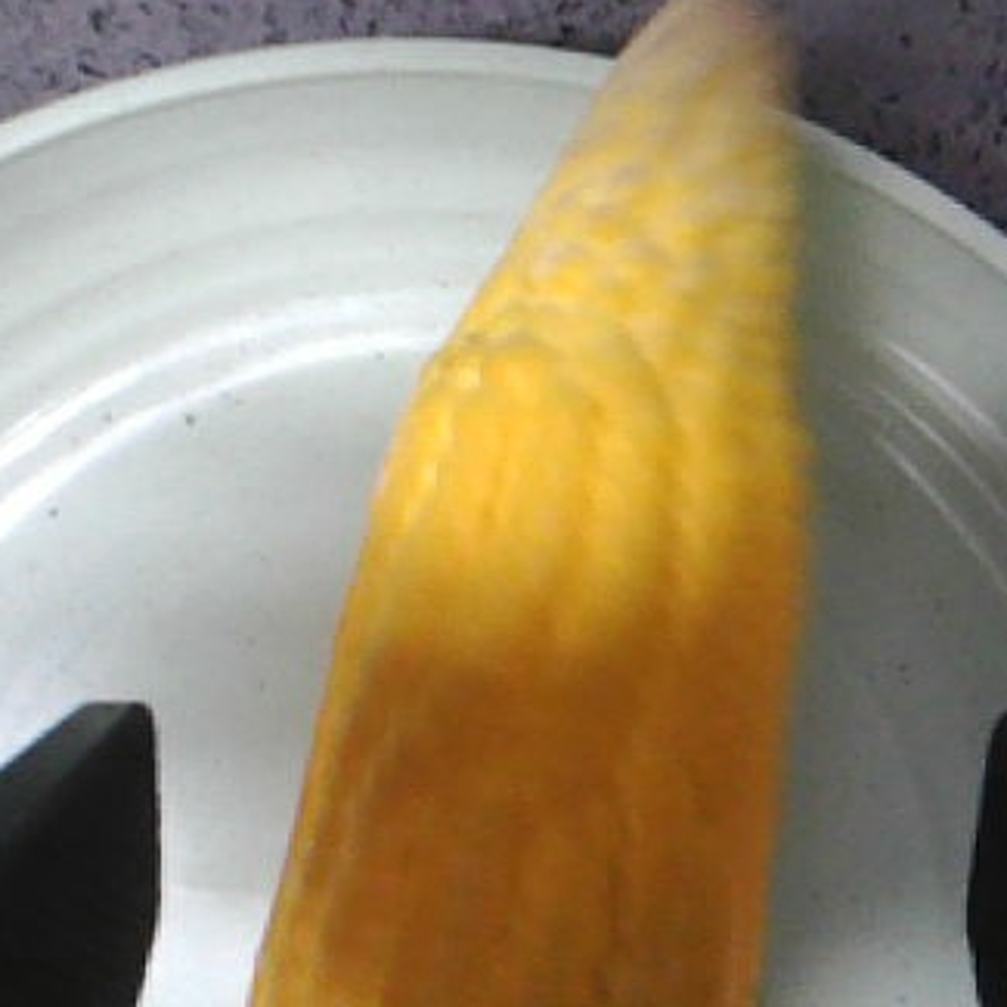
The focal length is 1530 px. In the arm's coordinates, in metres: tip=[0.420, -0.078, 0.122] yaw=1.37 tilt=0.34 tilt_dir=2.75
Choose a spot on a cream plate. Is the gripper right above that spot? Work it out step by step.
Cream plate: at (20, 453)
Spot straight below the gripper: (574, 784)
Offset right in the picture ~ -0.058 m
Offset up in the picture ~ 0.026 m
Picture right, in the arm's axes = (cos(yaw), sin(yaw)) = (cos(1.37), sin(1.37)) = (0.199, 0.980)
Picture up, in the arm's axes = (-sin(yaw), cos(yaw)) = (-0.980, 0.199)
Move = offset right * picture right + offset up * picture up = -0.058 * (0.199, 0.980) + 0.026 * (-0.980, 0.199) = (-0.037, -0.052) m
New position = tip + move = (0.420, -0.078) + (-0.037, -0.052) = (0.383, -0.130) m
Length of the move = sqrt((-0.037)**2 + (-0.052)**2) = 0.064 m
Lined up (within 0.02 m)? 0.064 >= 0.02, so no
